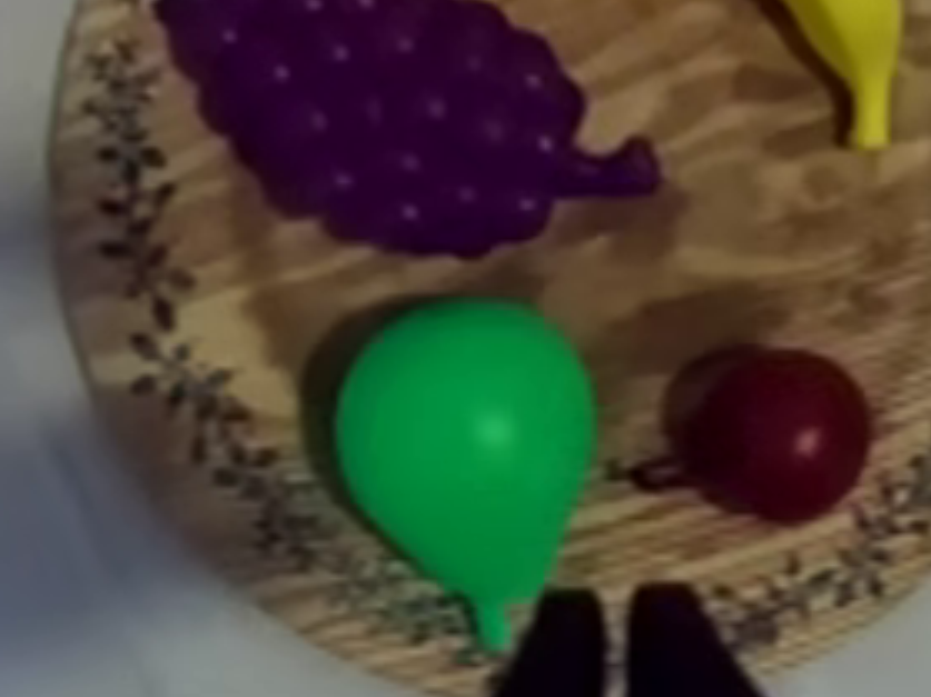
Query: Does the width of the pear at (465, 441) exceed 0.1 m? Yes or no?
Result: No
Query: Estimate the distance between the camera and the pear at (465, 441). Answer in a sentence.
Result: The depth at the pear at (465, 441) is 0.330 m.
